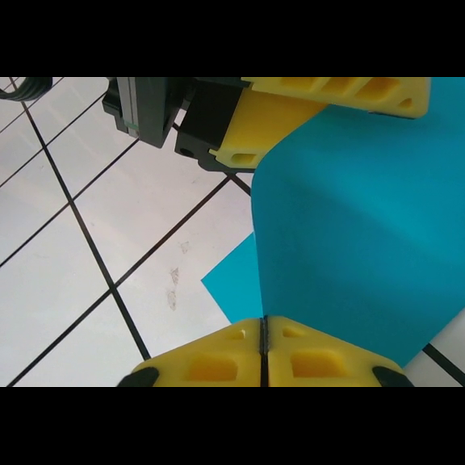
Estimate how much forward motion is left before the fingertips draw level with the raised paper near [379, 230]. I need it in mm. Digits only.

46

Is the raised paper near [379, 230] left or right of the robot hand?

right

